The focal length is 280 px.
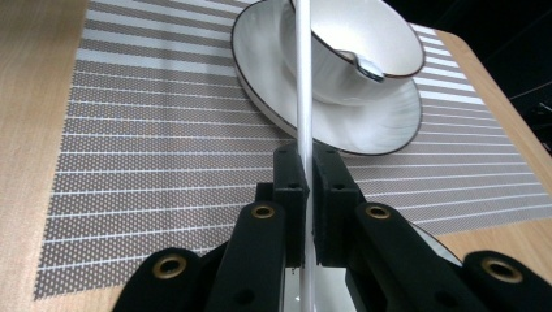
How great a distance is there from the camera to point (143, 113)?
0.631 ft

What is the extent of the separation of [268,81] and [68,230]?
17.4cm

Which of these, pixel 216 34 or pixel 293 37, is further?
pixel 216 34

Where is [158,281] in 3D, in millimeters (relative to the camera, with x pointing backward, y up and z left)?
(-52, -23, 22)

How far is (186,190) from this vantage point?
0.575 ft

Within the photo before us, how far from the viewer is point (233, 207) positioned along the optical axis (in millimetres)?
180

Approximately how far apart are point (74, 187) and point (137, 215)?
0.120 feet

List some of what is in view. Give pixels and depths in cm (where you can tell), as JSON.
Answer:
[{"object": "striped mat", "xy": [143, 130], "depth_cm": 18.6}, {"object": "thin white handle", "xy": [302, 78]}, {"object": "bowl", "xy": [365, 39], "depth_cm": 25.3}, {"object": "saucer", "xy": [365, 124], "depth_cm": 25.1}]

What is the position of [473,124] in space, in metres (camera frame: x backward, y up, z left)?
(-0.335, 0.038, -0.236)

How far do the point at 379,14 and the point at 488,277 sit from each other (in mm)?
249

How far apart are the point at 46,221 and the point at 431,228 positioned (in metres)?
0.259

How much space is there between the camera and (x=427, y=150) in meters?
0.279

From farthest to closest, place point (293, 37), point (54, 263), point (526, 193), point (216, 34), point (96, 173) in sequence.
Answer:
point (526, 193) > point (216, 34) > point (293, 37) > point (96, 173) > point (54, 263)

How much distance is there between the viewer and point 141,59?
0.216 m

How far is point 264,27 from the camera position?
0.260m

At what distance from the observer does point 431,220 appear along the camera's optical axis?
0.763 feet

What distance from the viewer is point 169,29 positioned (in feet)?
0.795
